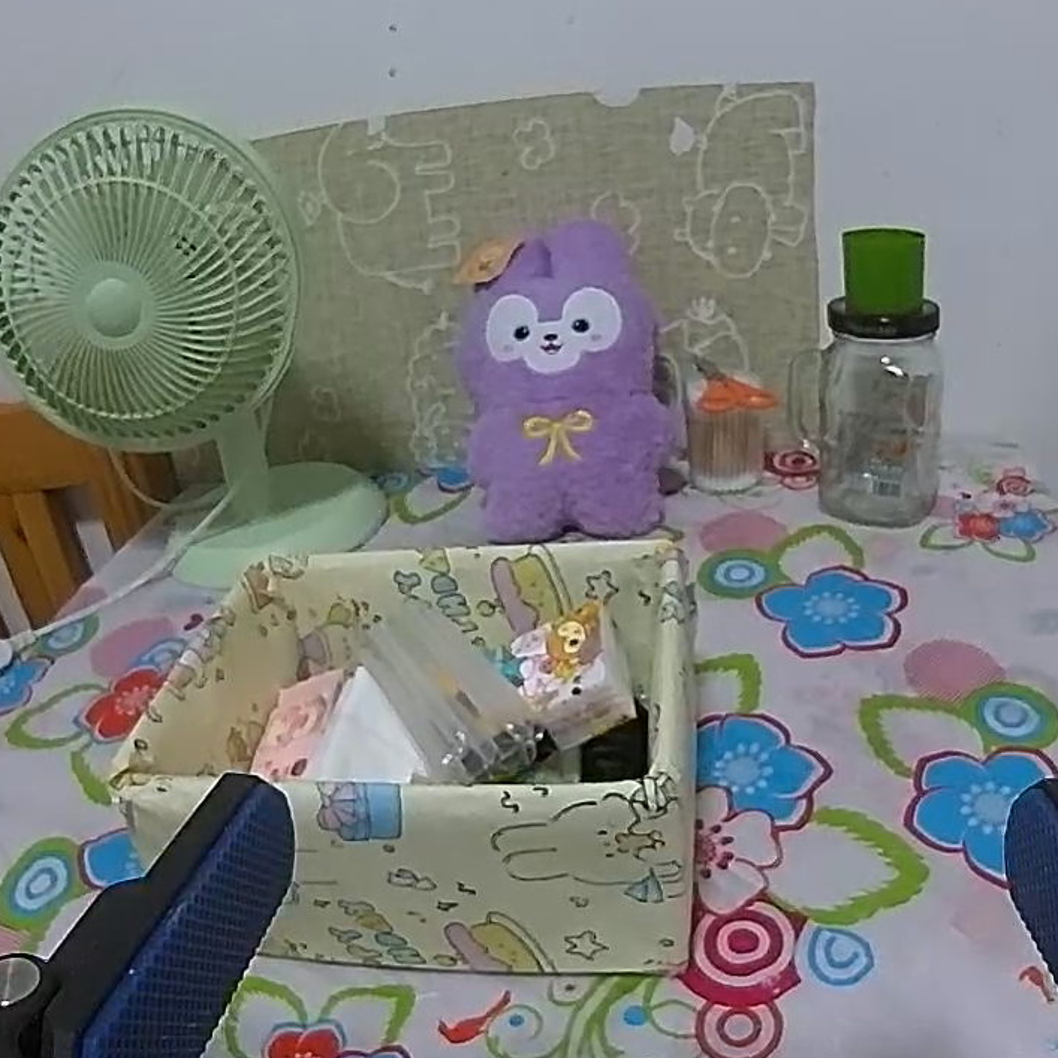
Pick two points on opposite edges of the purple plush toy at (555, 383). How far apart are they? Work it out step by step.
Physical span ≈ 12.7 cm
Edges: (467, 394), (656, 372)
Span in pixels = √((656 - 467)² + (394 - 372)²) = 190 px
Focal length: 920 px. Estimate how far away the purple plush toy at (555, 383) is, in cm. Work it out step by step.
Depth = focal length × physical span / span in pixels = 920 × 12.7 / 190 = 61.5 cm
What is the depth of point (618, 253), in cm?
62.8
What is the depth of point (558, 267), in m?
0.622
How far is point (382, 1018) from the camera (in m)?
0.286
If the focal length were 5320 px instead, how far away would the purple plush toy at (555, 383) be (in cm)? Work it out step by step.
Depth = focal length × physical span / span in pixels = 5320 × 12.7 / 190 = 355.6 cm
